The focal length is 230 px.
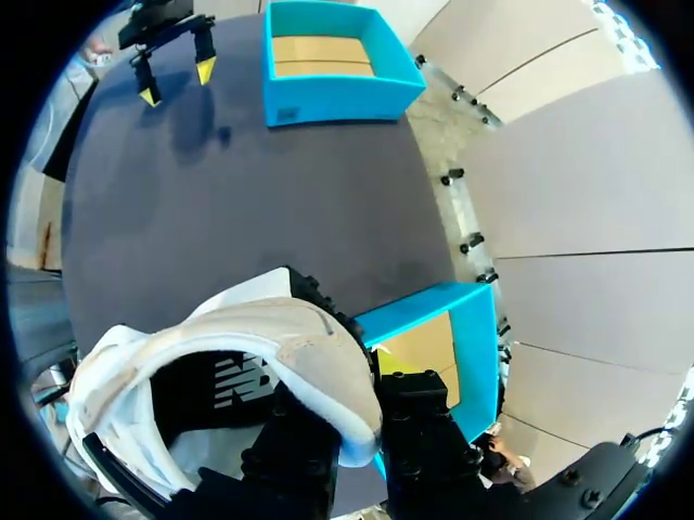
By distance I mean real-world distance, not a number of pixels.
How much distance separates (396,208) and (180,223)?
42.8cm

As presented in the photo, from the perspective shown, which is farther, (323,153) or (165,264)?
(323,153)

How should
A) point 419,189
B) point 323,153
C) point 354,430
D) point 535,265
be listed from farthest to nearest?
point 535,265 > point 419,189 > point 323,153 > point 354,430

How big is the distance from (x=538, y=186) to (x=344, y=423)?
140.3 centimetres

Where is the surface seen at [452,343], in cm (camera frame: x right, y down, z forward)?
(22.1, 18.9, 50.4)

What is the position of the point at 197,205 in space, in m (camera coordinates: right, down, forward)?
(-0.295, -0.110, 0.323)

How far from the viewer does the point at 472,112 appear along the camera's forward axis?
5.677 feet

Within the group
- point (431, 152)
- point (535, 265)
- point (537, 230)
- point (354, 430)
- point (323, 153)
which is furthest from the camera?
point (431, 152)

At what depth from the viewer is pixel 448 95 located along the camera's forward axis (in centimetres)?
161.8

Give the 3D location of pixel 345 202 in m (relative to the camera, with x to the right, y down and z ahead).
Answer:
(-0.032, -0.123, 0.423)

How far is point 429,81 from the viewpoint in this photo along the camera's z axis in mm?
1539

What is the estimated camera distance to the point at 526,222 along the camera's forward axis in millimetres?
1097

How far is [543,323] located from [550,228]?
733mm

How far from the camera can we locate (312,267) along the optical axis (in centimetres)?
39.9

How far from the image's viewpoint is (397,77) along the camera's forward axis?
1.266 ft

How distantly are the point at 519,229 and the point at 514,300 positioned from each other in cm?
58.7

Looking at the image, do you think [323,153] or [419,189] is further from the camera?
[419,189]

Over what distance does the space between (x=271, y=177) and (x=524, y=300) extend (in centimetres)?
170.0

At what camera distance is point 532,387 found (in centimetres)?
134.6

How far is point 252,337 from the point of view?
72mm

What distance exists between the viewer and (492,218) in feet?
4.41

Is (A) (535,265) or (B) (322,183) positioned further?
(A) (535,265)

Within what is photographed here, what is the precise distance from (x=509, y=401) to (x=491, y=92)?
9.858 feet
